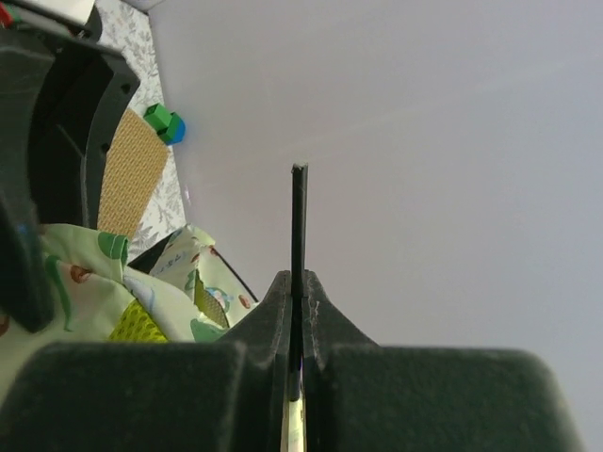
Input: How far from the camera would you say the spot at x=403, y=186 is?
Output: It's roughly 62.8 cm from the lens.
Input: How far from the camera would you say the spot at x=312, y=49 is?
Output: It's roughly 66.4 cm from the lens.
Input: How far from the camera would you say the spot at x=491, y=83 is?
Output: It's roughly 56.3 cm from the lens.
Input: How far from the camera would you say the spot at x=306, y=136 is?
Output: It's roughly 68.3 cm from the lens.
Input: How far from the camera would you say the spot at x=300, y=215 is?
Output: It's roughly 10.9 cm from the lens.
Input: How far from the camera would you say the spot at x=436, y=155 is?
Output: It's roughly 60.4 cm from the lens.
